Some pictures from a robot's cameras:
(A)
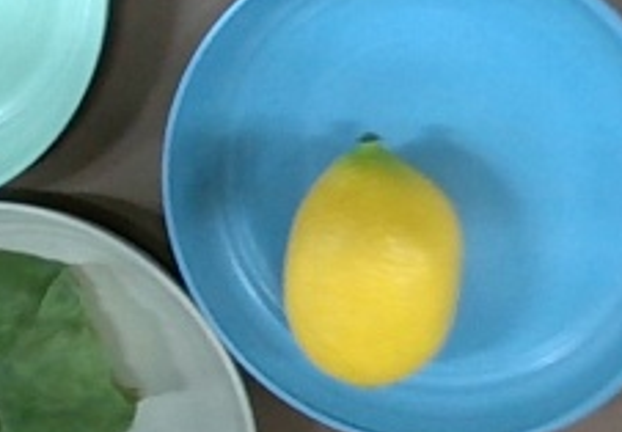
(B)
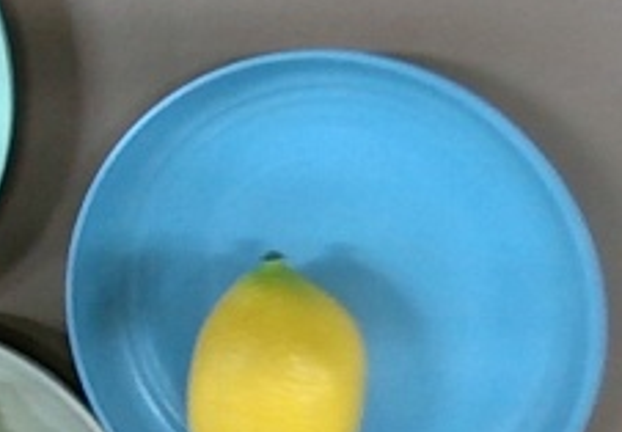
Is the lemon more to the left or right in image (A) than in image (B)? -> right
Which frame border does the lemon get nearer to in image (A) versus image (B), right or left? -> right
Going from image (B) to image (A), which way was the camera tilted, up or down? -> down
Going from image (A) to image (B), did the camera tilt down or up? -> up
